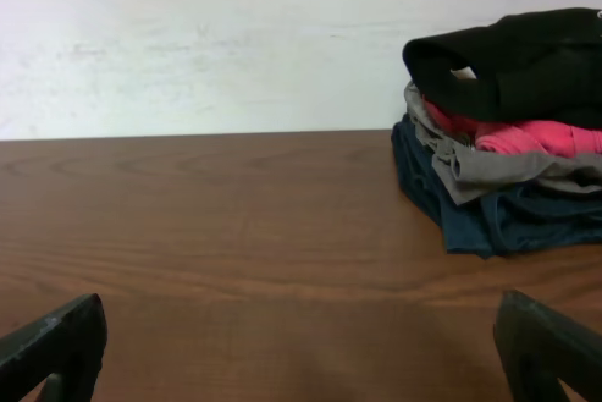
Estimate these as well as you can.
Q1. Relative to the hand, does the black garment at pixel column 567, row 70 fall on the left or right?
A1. Right.

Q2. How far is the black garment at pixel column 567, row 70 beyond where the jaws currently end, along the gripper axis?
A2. Roughly 27 cm.

